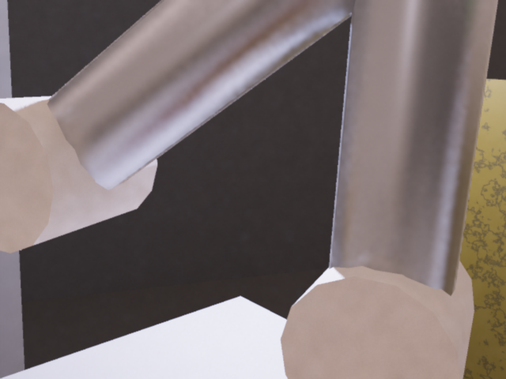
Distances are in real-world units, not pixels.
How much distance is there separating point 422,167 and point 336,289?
0.267 feet

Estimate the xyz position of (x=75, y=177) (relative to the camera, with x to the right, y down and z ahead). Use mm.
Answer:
(-115, -8, 351)

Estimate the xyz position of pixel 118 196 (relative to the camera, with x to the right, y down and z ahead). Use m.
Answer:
(-0.099, 0.005, 0.400)

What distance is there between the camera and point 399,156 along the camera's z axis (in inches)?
11.45

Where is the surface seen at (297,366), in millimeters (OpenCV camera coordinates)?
(27, 105, 323)

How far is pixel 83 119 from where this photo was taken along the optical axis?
34.4cm

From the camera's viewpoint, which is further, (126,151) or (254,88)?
(254,88)

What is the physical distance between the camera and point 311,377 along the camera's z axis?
320 mm

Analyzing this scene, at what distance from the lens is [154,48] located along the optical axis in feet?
1.053

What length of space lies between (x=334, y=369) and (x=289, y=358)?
0.028 meters

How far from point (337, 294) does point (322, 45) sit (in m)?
2.862

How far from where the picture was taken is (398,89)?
28.4cm

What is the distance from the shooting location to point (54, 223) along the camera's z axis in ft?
1.144

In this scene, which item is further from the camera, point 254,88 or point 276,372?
point 254,88

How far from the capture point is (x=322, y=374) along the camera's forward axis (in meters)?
0.316

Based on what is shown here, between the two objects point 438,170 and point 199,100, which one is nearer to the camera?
point 438,170

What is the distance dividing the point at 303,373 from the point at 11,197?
0.216 m

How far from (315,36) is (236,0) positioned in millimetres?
53

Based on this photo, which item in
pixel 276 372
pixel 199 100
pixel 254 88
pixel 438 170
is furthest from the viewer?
pixel 254 88

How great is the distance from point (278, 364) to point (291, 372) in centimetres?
27.8

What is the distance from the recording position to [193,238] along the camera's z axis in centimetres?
298.6

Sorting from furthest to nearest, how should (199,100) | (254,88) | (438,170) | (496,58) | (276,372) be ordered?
(496,58)
(254,88)
(276,372)
(199,100)
(438,170)

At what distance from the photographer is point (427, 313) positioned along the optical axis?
283 mm
